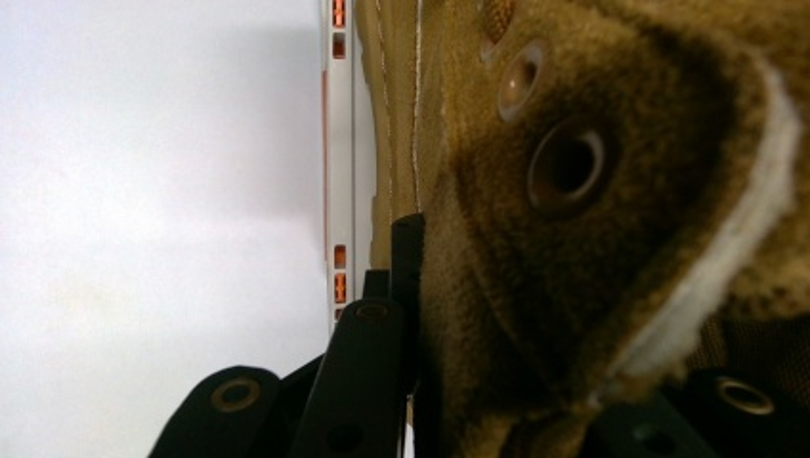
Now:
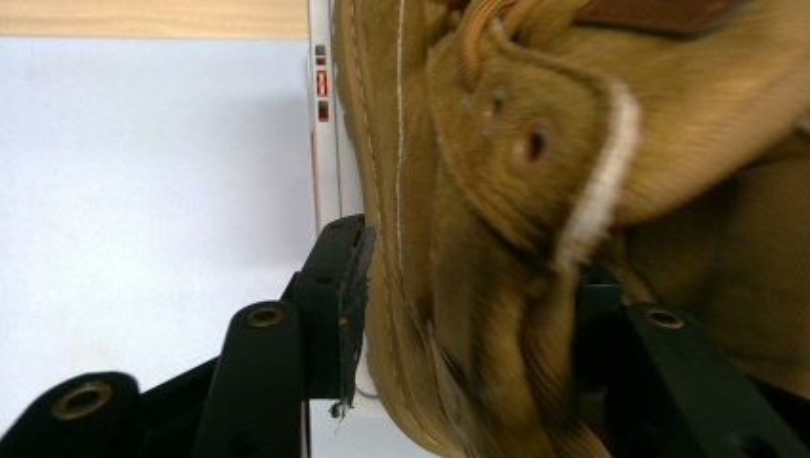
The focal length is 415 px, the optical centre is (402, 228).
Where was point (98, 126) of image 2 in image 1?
[85, 49]
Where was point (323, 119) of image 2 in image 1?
[339, 55]
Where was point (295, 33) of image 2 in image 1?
out of view
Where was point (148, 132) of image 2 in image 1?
[141, 60]
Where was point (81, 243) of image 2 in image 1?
[70, 179]
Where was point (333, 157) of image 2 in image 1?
[348, 103]
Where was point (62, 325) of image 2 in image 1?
[53, 265]
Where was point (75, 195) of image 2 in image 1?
[62, 126]
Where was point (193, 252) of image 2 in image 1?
[191, 197]
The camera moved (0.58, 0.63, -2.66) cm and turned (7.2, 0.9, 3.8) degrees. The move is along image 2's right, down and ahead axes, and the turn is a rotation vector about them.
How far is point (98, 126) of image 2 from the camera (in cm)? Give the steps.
Same point in image 1: (85, 49)
Lens distortion: small
Corrected for the turn = (85, 49) rotated by (-7.2, -0.9, -3.8) degrees = (79, 127)
Shift in x = 79 - 98 = -19 px
Pixels from centre = 79 - 402 = -323 px
Depth = (focal length × move right - pixels from centre × move ahead) / shift = (415 × 0.58 - (-323) × (-2.66)) / (-19) = (240.7 - 859.18) / (-19) = -618.48 / (-19) = 32.6 cm
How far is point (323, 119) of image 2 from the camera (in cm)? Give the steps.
Same point in image 1: (339, 55)
Lens distortion: small
Corrected for the turn = (339, 55) rotated by (-7.2, -0.9, -3.8) degrees = (326, 118)
Shift in x = 326 - 323 = 3 px, too small to triangulate
Depth ≈ 19.3 cm
